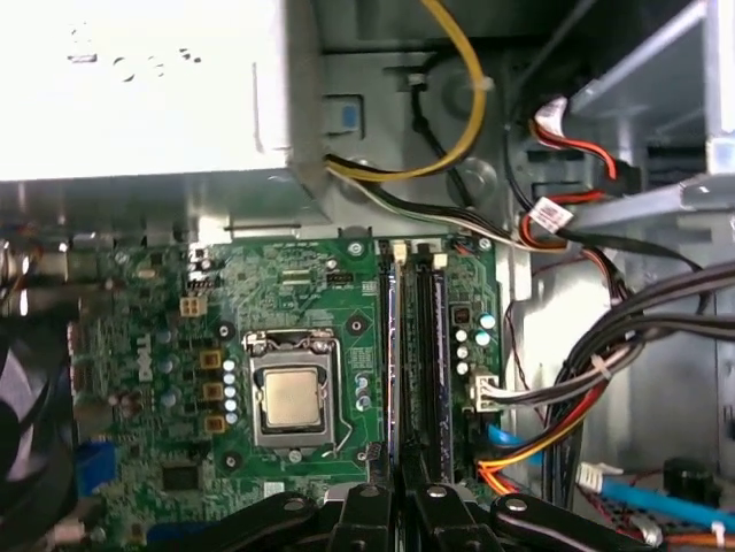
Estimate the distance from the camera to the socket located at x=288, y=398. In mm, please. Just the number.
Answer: 254
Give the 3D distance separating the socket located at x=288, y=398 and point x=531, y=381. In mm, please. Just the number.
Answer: 144
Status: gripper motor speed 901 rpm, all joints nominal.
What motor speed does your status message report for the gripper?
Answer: 901 rpm
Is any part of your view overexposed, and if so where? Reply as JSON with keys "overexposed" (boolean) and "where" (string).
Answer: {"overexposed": true, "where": "upper left"}
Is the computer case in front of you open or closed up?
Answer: The computer case is open, with its insides exposed.
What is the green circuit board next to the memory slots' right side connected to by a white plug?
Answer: A bundle of dark cables is plugged into the white connector on the board's right side.
